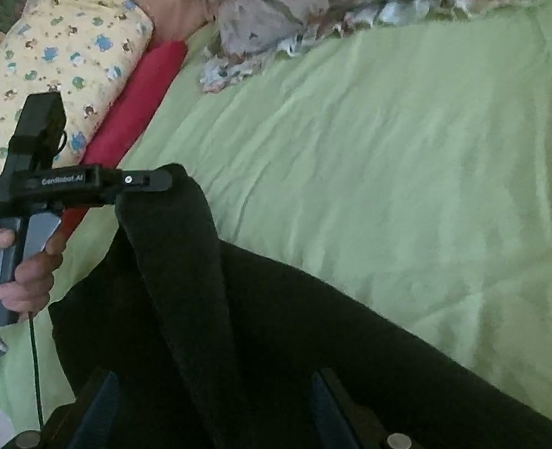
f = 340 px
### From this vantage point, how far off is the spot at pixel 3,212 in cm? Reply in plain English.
21.1 cm.

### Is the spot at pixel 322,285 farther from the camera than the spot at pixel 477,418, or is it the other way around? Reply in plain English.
The farther one is the spot at pixel 322,285.

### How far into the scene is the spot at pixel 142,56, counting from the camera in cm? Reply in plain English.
It's roughly 58.1 cm from the lens.

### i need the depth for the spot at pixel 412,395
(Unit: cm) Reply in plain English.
The camera is 12.0 cm from the spot at pixel 412,395.

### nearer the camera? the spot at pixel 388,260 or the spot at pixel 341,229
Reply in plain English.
That would be the spot at pixel 388,260.

